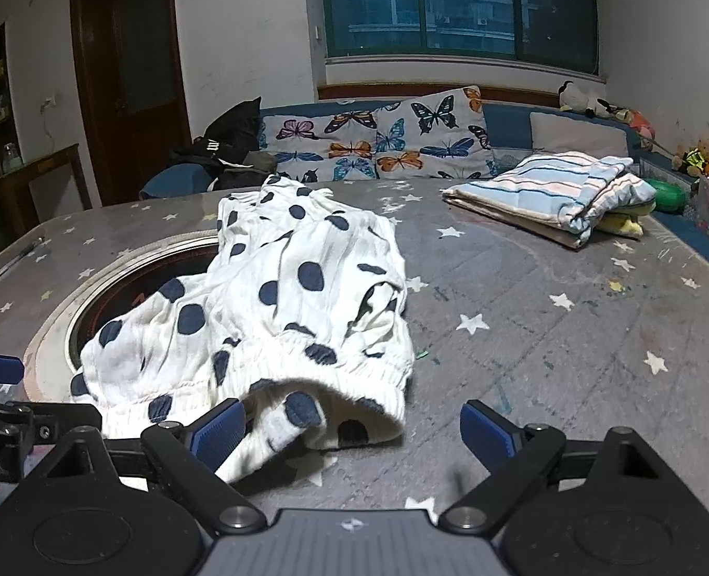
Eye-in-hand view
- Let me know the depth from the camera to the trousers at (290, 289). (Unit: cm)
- That's 23.4 centimeters.
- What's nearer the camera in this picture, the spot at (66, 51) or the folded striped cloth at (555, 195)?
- The nearer one is the folded striped cloth at (555, 195).
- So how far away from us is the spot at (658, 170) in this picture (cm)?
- About 150.8 centimeters.
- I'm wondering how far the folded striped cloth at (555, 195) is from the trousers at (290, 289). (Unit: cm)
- ~32.6 centimeters
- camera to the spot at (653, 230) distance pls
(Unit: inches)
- I'd say 16.7 inches.
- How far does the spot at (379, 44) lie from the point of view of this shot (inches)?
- Depth: 93.3 inches.
